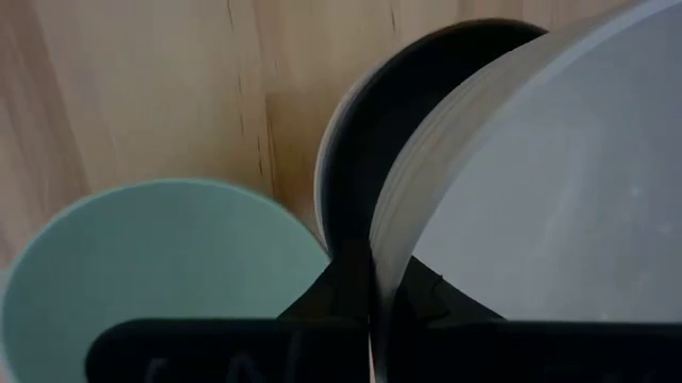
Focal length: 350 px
Subtracting the depth of point (172, 184) from that of point (239, 53) gives 5.1 centimeters.
Measured from the camera, point (615, 218) is 13.4 centimeters away.
Point (111, 22) is at a depth of 19.1 centimeters.
Of point (184, 129) and point (618, 320), the one in front from the camera's view is point (618, 320).
